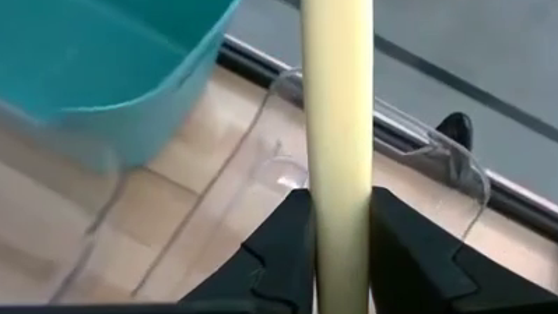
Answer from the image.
Does the gap between the lens and the spot at pixel (132, 136) exceed 20 cm? Reply YES or NO.
=> YES
Which sits further from the lens, the spot at pixel (35, 282) or the pale yellow utensil @ (337, 69)?
=> spot at pixel (35, 282)
is the spot at pixel (432, 87) nearer to camera compared to the spot at pixel (269, 157)
Reply YES or NO.
=> NO
distance from camera to the spot at pixel (274, 285), in centimetres? No need to be exact. Number only.
=> 6
What is the distance between the camera and the spot at pixel (529, 39), in centimetres? No need to be exact. Number only.
=> 208
What's the depth of the spot at pixel (487, 285) in this frame, in centimetres? No need to be exact. Number only.
=> 6
